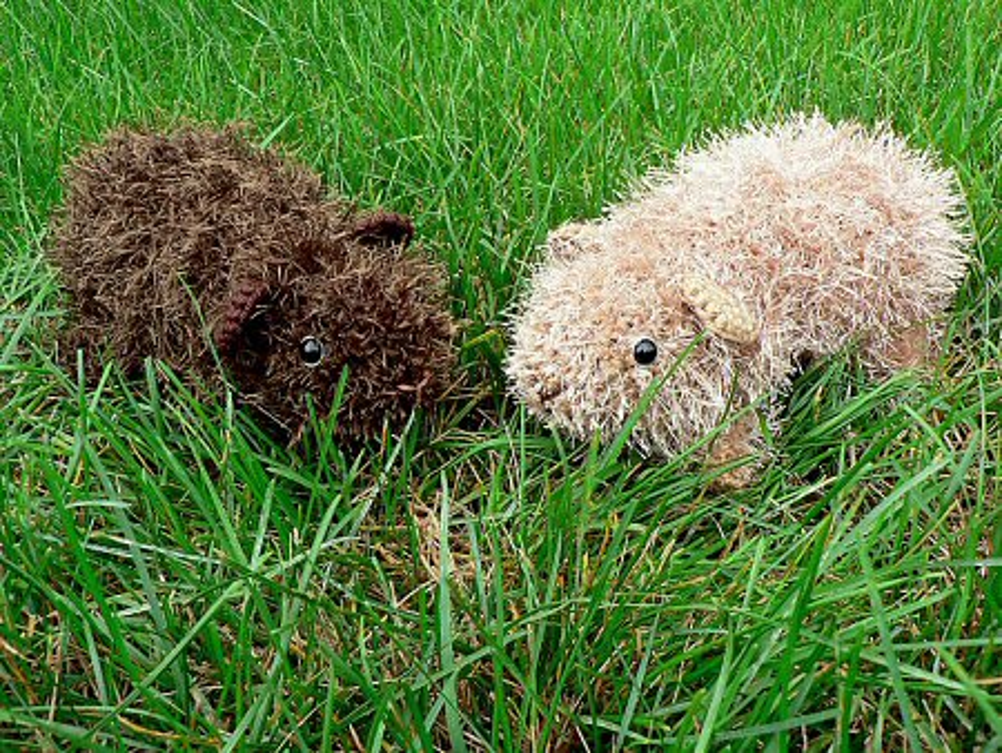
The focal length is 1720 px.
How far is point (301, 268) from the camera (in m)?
0.651
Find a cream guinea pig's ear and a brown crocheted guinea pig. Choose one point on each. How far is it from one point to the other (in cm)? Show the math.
Cream guinea pig's ear: pixel (720, 310), depth ≈ 62.6 cm
Brown crocheted guinea pig: pixel (246, 281), depth ≈ 63.6 cm
Difference across the image ≈ 17.5 cm
Depth difference = 63.6 − 62.6 = 1.0 cm
Total distance = √(difference across the image² + depth difference²) = √(17.5² + 1.0²) = 17.5 cm
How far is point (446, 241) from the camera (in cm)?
76.1
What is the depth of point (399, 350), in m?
0.648
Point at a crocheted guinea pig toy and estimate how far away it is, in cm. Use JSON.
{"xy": [740, 281], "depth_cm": 64.9}
